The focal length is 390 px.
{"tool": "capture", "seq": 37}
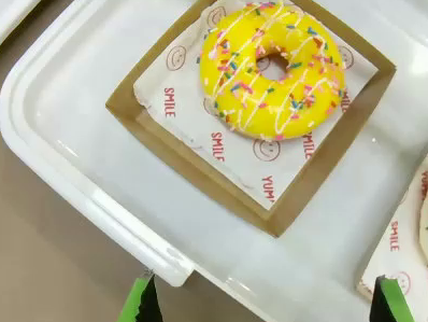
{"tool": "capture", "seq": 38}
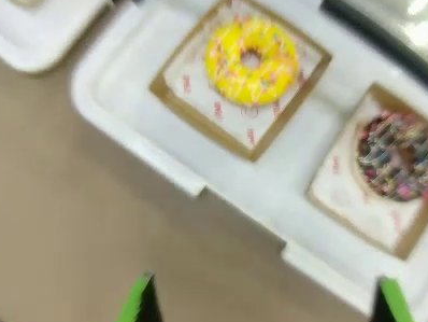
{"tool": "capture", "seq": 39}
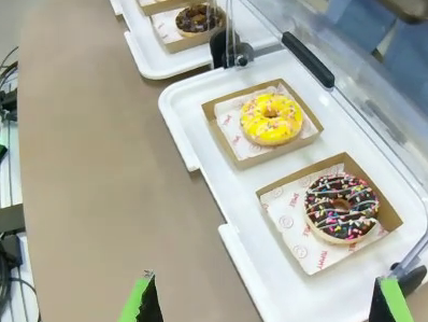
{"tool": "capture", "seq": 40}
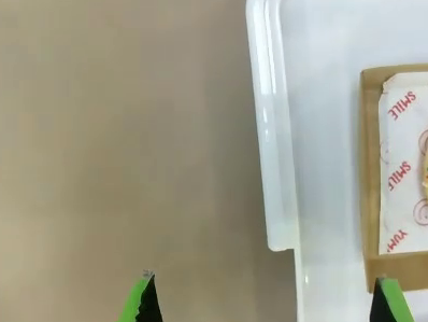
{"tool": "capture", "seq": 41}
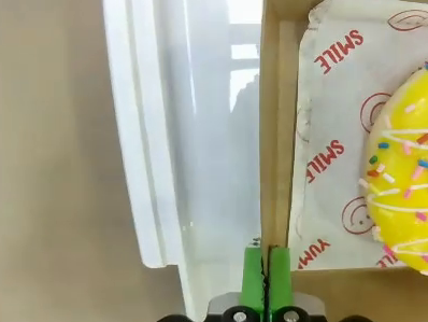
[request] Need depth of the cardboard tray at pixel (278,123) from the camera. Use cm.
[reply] 15.4 centimetres
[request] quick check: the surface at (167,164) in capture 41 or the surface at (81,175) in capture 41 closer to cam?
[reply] The surface at (167,164) in capture 41
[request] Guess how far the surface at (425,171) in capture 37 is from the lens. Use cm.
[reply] 24.0 centimetres
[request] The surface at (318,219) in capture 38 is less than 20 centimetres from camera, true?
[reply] No
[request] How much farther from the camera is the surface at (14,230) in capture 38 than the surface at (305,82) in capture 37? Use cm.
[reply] 16.4 centimetres
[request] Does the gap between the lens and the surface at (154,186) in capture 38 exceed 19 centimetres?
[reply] Yes
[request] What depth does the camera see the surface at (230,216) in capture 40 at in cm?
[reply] 24.9 centimetres
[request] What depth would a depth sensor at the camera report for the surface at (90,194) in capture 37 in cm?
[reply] 22.1 centimetres
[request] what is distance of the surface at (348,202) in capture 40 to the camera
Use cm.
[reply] 23.0 centimetres
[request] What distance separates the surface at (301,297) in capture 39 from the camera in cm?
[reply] 41.7 centimetres
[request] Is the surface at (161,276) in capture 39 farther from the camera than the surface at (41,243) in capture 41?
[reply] Yes
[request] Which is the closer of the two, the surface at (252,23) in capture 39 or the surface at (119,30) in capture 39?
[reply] The surface at (252,23) in capture 39
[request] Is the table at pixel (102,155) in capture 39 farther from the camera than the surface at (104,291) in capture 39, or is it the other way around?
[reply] The table at pixel (102,155) in capture 39
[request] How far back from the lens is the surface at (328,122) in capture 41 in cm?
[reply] 15.7 centimetres
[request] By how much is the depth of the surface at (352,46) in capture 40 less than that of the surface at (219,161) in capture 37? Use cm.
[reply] 3.3 centimetres
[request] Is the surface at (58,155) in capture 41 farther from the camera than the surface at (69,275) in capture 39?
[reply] No
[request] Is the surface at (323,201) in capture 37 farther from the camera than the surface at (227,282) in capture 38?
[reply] No
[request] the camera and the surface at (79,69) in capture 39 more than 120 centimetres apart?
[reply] No
